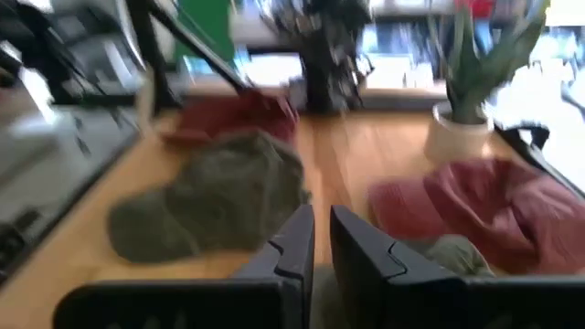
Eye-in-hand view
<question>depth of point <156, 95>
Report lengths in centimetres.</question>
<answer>Looks like 66.0 cm.</answer>
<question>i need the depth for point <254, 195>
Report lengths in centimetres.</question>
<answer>34.1 cm.</answer>
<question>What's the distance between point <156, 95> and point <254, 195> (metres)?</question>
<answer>The distance is about 0.455 m.</answer>
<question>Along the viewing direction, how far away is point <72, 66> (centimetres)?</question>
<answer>71.5 cm from the camera.</answer>
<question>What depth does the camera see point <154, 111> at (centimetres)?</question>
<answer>About 66.7 cm from the camera.</answer>
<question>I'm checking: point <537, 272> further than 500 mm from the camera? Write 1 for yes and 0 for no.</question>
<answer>0</answer>
